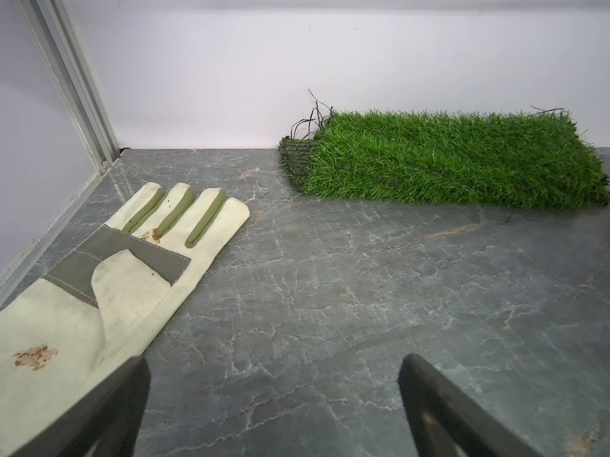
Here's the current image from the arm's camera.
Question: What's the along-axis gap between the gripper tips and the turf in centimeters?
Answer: 25.1

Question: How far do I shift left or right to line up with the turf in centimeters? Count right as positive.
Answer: 30.9

